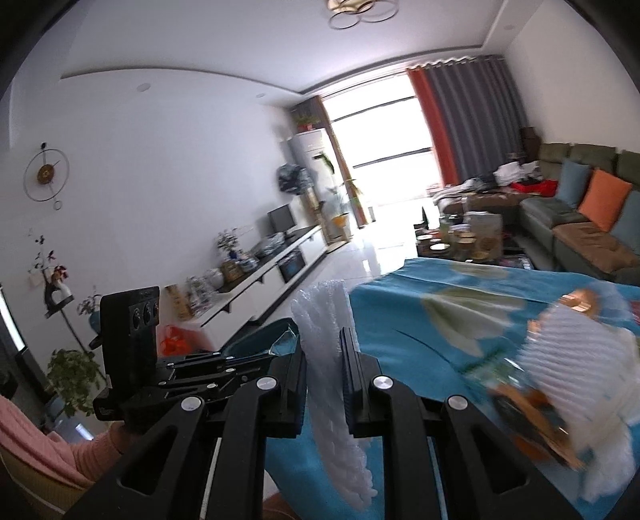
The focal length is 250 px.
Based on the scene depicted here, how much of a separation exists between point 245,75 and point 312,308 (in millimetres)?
2921

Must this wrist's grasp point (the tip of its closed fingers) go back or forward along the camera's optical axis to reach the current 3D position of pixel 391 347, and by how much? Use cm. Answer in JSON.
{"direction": "forward", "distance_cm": 15.9}

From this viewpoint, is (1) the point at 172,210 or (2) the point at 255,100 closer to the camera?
(1) the point at 172,210

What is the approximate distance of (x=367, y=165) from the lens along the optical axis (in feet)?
12.066

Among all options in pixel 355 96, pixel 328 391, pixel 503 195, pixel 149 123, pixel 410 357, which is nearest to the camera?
pixel 328 391

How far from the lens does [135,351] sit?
0.149 m

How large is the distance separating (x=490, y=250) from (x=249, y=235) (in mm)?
2149

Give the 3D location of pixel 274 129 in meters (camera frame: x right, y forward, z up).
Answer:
(-0.673, 2.943, 2.088)

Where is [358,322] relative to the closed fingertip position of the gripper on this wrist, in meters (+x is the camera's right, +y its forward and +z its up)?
(0.052, 0.230, -0.029)

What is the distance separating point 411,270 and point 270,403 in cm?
42.8

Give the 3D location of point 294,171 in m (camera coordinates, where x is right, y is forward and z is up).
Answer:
(-0.364, 2.972, 1.386)

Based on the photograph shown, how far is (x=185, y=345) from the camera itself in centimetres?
141.5

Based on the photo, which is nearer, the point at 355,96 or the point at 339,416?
the point at 339,416

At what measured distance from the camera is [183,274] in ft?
5.621

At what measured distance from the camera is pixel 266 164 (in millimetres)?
2747

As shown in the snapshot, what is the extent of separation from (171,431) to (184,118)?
2.634 meters

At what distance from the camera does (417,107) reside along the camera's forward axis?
2.775 meters

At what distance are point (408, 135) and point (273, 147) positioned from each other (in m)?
2.054

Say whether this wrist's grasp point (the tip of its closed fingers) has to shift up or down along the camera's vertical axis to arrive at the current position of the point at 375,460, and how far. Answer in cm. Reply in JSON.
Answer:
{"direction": "down", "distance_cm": 11.8}

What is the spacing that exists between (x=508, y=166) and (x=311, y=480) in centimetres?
316.7

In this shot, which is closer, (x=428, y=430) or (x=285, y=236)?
(x=428, y=430)

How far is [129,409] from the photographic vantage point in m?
0.105

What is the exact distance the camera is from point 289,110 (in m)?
3.276

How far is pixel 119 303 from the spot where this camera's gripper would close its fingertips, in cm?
15.0

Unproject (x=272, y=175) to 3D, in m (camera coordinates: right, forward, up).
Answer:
(-0.624, 2.840, 1.282)

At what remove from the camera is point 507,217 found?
168.7 centimetres

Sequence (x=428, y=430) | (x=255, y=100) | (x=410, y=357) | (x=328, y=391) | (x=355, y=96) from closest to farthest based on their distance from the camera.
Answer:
(x=428, y=430) → (x=328, y=391) → (x=410, y=357) → (x=255, y=100) → (x=355, y=96)
